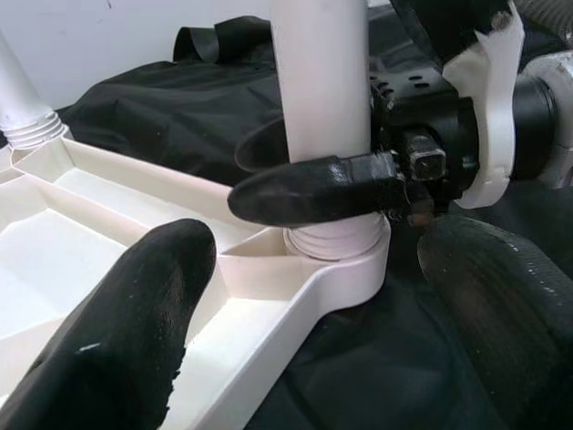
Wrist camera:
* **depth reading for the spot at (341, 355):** 180 millimeters
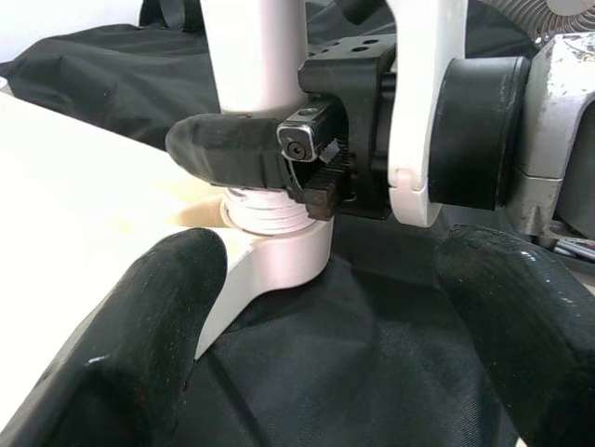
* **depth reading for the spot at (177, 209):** 202 millimeters
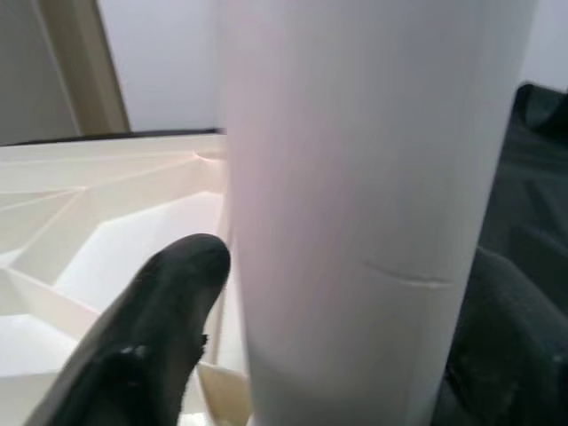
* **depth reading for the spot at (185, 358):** 66 millimeters
